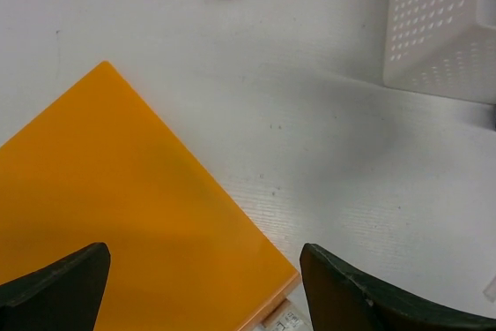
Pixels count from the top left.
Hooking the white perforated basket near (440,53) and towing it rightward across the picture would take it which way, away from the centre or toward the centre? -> away from the centre
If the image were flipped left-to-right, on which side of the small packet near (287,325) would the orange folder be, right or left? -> right
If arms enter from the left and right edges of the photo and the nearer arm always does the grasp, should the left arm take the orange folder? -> yes
